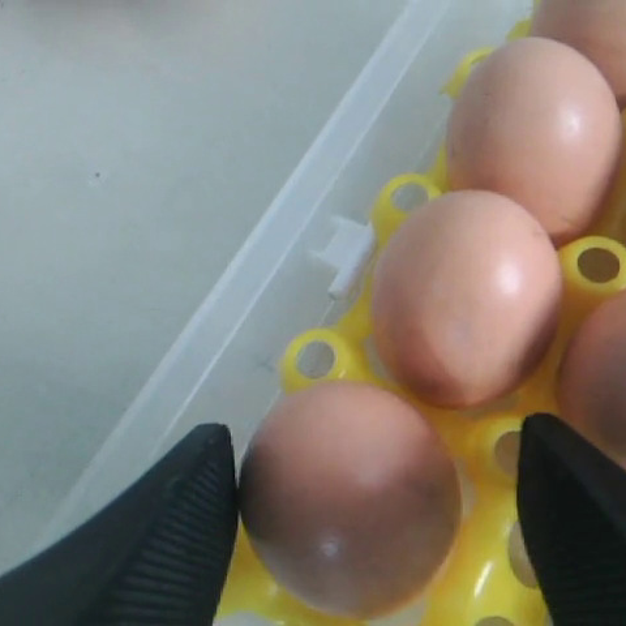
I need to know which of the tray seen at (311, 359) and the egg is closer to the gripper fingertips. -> The egg.
